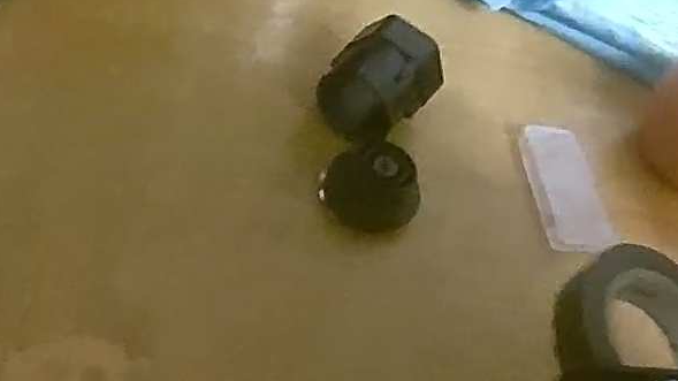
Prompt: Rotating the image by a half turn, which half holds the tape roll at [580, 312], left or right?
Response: left

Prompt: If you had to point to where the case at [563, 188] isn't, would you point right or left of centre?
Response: left

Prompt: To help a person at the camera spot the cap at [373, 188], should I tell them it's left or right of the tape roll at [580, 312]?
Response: left

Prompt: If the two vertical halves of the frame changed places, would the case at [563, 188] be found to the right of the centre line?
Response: no

